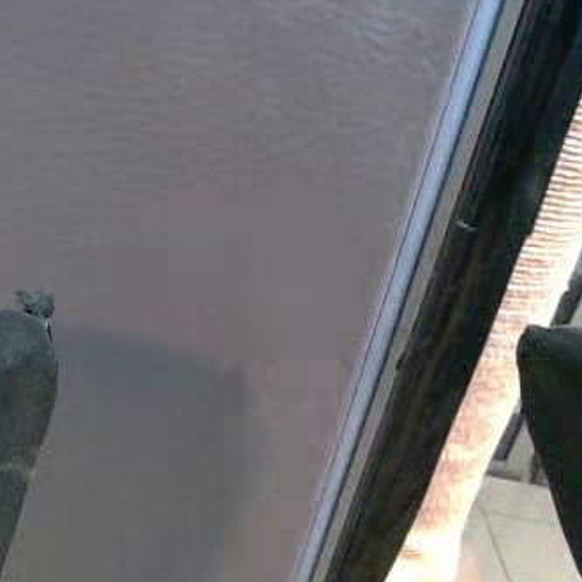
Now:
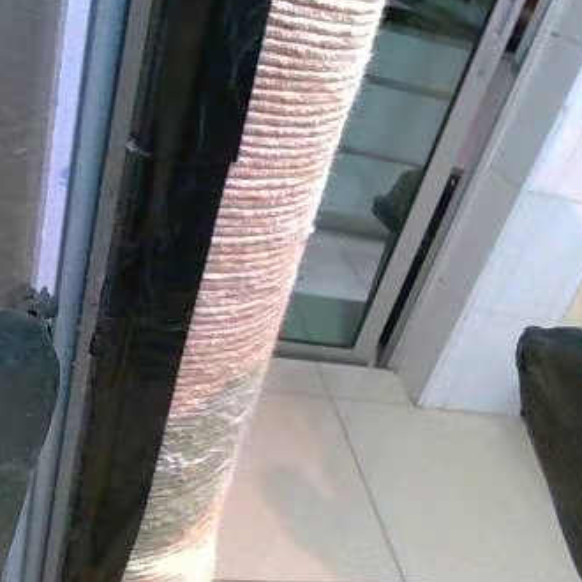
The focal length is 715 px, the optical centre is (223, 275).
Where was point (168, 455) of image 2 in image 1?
[451, 446]
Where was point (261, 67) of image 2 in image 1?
[554, 178]
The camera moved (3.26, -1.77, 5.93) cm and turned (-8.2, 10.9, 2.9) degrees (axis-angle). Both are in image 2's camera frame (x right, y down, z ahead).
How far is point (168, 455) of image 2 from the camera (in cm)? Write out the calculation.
Match in image 1: (451, 446)
Lens distortion: small
Without the rotation = (451, 446) rotated by (8.2, -10.9, -2.9) degrees = (310, 328)
Shift in x = 310 - 168 = 142 px
Pixels from centre = 310 - 223 = 87 px
Depth = (focal length * move right - pixels from centre * move ahead) / shift = (715 * 3.26 - 87 * 5.93) / 142 = (2330.9 - 515.91) / 142 = 1814.99 / 142 = 12.8 cm
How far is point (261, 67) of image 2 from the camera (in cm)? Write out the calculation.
Match in image 1: (554, 178)
Lens distortion: small
Without the rotation = (554, 178) rotated by (8.2, -10.9, -2.9) degrees = (400, 68)
Shift in x = 400 - 261 = 139 px
Pixels from centre = 400 - 223 = 177 px
Depth = (focal length * move right - pixels from centre * move ahead) / shift = (715 * 3.26 - 177 * 5.93) / 139 = (2330.9 - 1049.61) / 139 = 1281.29 / 139 = 9.2 cm
